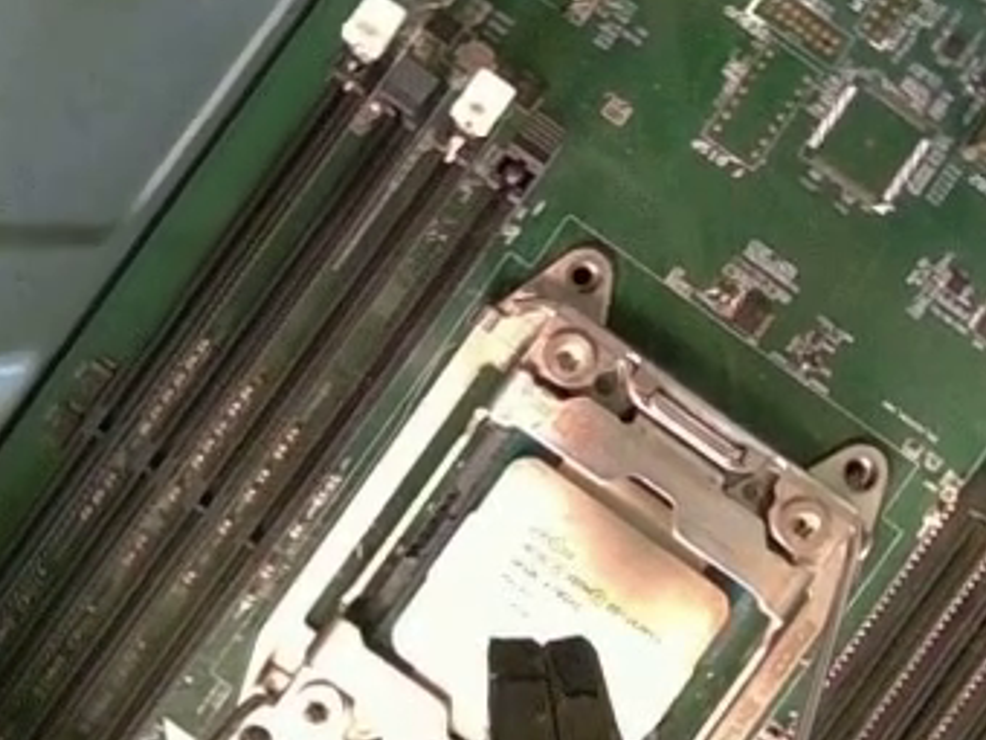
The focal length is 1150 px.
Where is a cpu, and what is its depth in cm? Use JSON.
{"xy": [558, 584], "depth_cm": 18.1}
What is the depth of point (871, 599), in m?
0.19
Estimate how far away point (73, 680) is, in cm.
18.9
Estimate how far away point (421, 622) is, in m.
0.18
